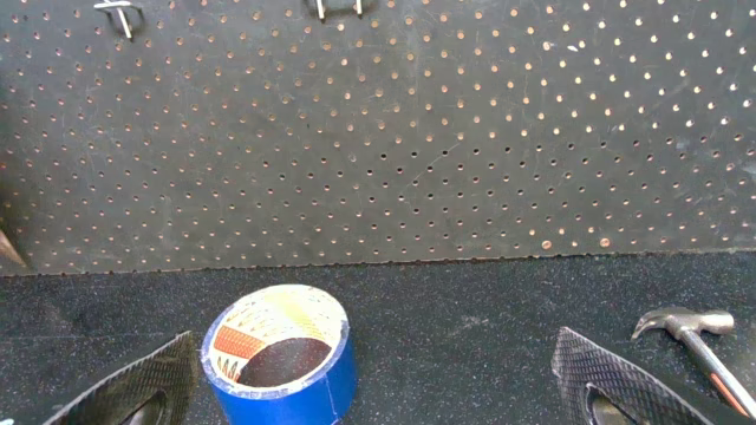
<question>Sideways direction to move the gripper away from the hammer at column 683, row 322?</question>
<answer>left</answer>
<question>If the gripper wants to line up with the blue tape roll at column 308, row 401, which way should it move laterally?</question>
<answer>left</answer>
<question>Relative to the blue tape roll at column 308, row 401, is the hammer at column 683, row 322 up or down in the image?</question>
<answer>up</answer>
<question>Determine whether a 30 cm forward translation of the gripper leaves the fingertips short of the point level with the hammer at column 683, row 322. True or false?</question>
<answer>false</answer>
